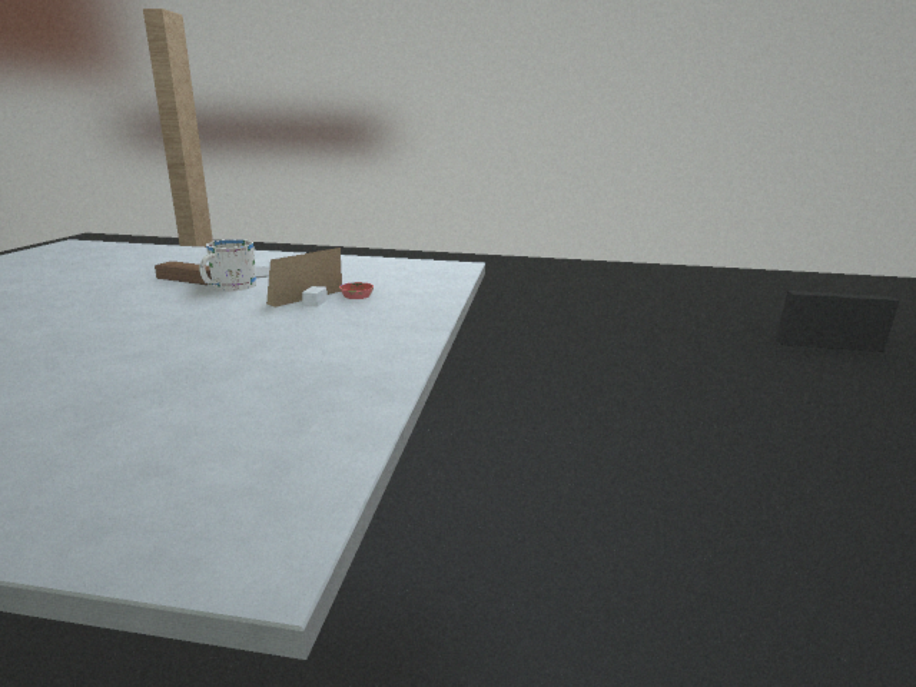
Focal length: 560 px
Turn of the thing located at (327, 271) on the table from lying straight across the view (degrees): 49°
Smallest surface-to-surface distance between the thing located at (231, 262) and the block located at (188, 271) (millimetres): 10mm
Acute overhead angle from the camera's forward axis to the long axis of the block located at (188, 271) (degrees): 71°
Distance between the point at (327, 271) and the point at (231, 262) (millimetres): 186mm
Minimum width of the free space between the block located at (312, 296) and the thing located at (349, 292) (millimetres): 28mm
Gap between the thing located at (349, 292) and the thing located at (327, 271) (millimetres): 13mm
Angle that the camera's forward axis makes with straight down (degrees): 69°
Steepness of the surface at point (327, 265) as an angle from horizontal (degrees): 90°
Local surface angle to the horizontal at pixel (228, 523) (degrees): 0°
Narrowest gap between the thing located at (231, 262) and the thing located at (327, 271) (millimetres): 113mm
